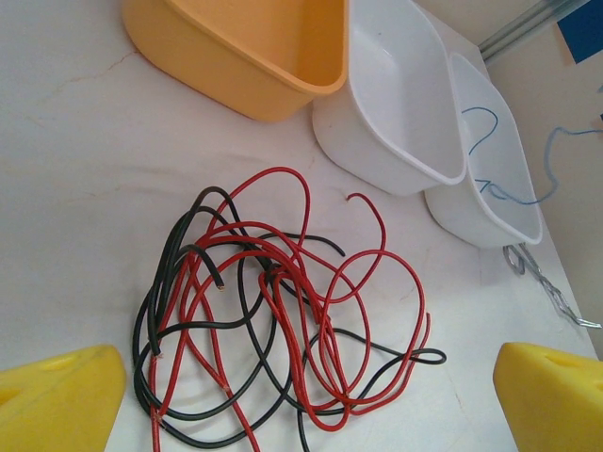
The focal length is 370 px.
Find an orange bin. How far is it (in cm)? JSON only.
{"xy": [298, 66], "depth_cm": 34.3}
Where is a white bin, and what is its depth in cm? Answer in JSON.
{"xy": [400, 72], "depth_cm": 47.3}
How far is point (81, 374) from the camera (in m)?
0.079
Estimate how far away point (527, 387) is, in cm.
8.2
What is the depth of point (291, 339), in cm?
20.5
